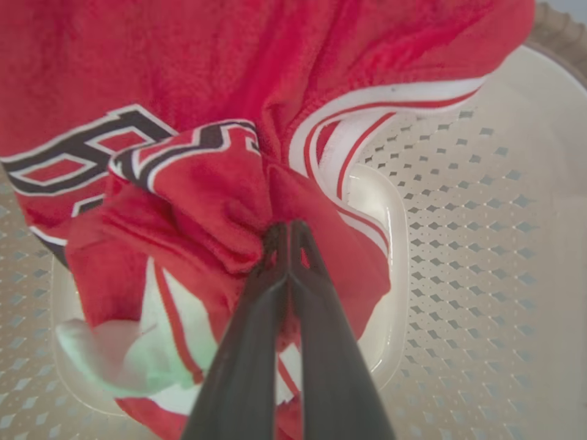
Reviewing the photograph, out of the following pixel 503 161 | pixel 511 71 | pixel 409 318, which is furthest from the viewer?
pixel 409 318

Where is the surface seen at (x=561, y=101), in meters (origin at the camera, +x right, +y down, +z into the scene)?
(0.107, -0.047, 0.115)

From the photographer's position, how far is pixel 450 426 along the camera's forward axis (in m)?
0.178

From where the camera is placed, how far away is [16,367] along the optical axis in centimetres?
17.7

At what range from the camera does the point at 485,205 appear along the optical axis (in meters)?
0.171

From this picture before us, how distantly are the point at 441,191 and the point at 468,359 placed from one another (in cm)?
10.5

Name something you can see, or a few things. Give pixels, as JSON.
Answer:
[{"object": "jersey", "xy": [201, 202]}]

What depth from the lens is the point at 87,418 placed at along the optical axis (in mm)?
195

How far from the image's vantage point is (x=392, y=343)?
0.806ft

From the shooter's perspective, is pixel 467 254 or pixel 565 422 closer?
pixel 565 422

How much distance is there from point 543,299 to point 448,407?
9.2cm

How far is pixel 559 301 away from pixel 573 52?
10.6 cm

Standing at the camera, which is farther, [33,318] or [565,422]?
[33,318]

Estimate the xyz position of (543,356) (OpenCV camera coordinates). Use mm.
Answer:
(118, 65, 139)

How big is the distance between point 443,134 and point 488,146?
0.97 inches

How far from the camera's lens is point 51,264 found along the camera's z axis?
20.4 cm

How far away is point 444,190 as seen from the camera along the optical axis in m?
0.196

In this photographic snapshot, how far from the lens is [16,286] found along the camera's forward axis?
0.593 ft
